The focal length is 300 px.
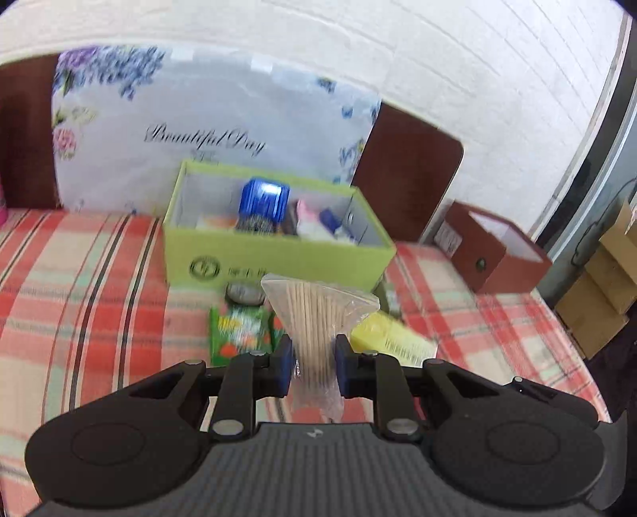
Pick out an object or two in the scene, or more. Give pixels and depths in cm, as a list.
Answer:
- small green packets (239, 332): 28.7 cm
- yellow box (392, 338): 35.3 cm
- open green box (279, 259): 32.9 cm
- checked bench (80, 302): 25.3 cm

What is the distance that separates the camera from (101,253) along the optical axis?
0.31 meters

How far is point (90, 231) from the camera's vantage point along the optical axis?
0.33 m

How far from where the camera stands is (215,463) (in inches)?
1.83

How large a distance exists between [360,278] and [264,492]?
0.36m

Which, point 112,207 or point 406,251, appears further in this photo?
point 406,251

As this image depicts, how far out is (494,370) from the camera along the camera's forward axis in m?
0.39

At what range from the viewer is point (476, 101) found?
43.1cm

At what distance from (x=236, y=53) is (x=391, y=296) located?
0.40m

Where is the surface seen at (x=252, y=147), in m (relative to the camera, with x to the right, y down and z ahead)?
(-0.087, -0.172, 0.387)

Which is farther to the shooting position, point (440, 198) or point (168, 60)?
point (440, 198)

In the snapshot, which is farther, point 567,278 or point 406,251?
point 567,278

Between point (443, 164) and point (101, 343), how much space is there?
590 mm

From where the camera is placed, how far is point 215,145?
36.9cm

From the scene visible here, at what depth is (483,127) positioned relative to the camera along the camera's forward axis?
0.47 meters

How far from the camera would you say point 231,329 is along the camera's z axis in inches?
11.31

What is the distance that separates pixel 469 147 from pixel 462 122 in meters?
0.07

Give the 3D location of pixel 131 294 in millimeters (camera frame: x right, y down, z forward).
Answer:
(-207, 29, 290)
